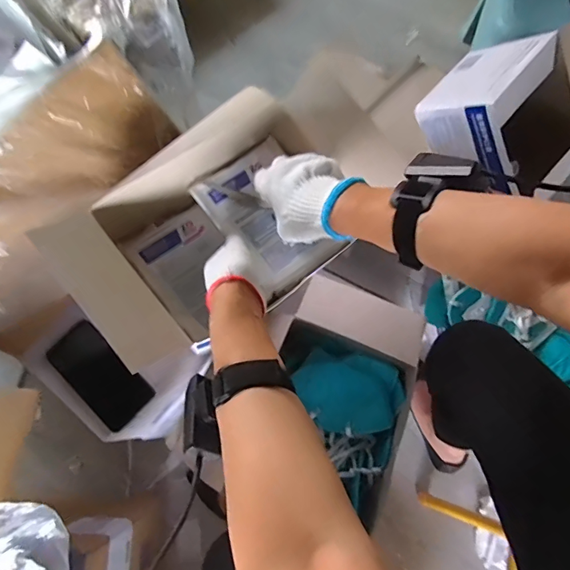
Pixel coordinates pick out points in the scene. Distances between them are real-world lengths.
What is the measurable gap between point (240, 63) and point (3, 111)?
2.723 ft

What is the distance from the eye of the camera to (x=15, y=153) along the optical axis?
20.00 inches

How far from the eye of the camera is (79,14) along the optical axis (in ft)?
1.85

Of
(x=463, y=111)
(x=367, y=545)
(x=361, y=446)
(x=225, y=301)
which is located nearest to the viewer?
(x=367, y=545)

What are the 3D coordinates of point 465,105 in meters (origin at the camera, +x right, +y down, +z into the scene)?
(0.321, -0.320, 0.767)

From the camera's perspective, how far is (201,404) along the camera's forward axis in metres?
0.36

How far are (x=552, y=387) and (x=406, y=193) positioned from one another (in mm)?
298

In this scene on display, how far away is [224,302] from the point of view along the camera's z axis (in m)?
0.39

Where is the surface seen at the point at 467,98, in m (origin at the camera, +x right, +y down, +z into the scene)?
(0.325, -0.332, 0.768)

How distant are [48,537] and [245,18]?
1.48m

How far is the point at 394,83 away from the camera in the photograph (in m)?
1.00

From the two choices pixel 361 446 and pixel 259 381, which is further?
pixel 361 446

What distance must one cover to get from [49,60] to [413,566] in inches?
41.12

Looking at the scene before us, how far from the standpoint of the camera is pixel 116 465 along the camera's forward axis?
3.106ft

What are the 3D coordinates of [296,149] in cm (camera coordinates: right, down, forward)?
(1.6, -18.4, 58.4)

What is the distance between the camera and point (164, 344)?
43.7 cm

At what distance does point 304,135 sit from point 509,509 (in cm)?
49.5

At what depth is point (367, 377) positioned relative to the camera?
2.200ft

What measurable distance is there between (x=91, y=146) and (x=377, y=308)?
455 millimetres

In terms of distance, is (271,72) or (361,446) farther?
(271,72)

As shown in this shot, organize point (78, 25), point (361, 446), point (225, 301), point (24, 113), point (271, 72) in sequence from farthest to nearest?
point (271, 72) > point (361, 446) > point (78, 25) > point (24, 113) > point (225, 301)

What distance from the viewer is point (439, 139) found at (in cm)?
84.7
